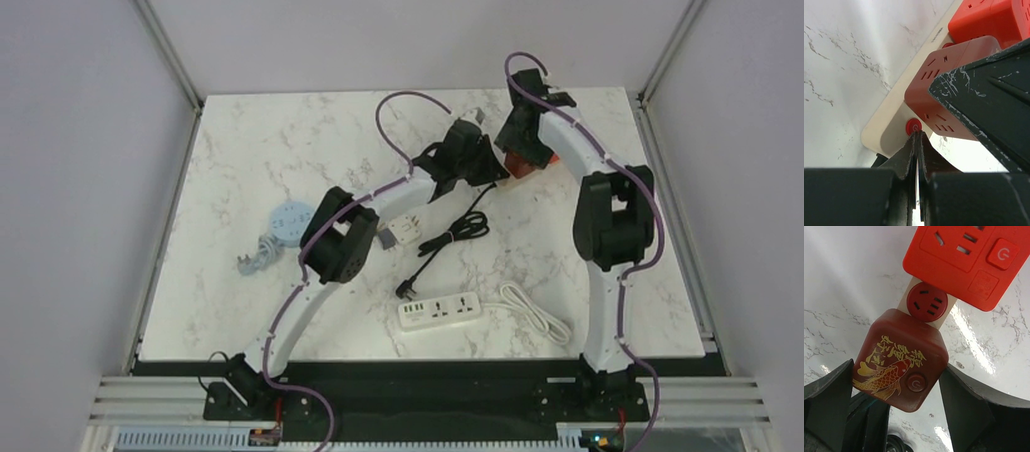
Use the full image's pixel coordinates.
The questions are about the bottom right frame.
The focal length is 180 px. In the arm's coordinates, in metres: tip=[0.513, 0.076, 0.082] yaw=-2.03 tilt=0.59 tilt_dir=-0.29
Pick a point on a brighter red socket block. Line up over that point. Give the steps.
Brighter red socket block: pixel (969, 259)
Spot straight below the gripper: (902, 341)
Offset right in the picture ≈ 0.043 m
Offset up in the picture ≈ 0.076 m
Picture right, in the arm's axes = (cos(yaw), sin(yaw)) = (cos(-2.03), sin(-2.03)) = (-0.443, -0.896)
Picture up, in the arm's axes = (-sin(yaw), cos(yaw)) = (0.896, -0.443)
Move = offset right × picture right + offset up × picture up = 0.043 × (-0.443, -0.896) + 0.076 × (0.896, -0.443) = (0.049, -0.072) m
Target = tip + move = (0.513, 0.076) + (0.049, -0.072) = (0.562, 0.004) m
Length of the move = √(0.049² + (-0.072)²) = 0.087 m
Lined up before the move (within 0.02 m)? 0.087 ≥ 0.02, so no
